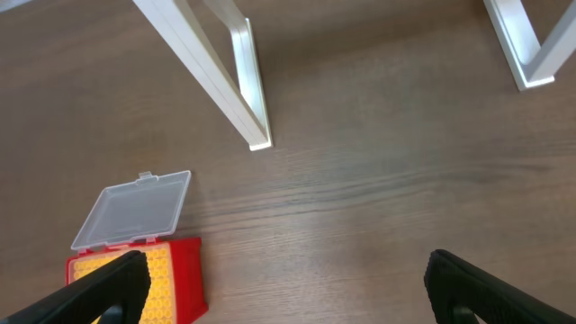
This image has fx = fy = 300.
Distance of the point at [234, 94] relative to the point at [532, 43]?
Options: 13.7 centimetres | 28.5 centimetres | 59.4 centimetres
28.5 centimetres
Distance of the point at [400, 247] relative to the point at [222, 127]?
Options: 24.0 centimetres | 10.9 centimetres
24.0 centimetres
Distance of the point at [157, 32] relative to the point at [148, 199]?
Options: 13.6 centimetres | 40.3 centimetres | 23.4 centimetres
23.4 centimetres
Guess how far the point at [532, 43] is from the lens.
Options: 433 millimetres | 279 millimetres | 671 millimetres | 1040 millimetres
279 millimetres
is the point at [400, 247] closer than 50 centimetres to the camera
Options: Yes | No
Yes
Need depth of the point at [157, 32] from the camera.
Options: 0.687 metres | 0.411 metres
0.411 metres
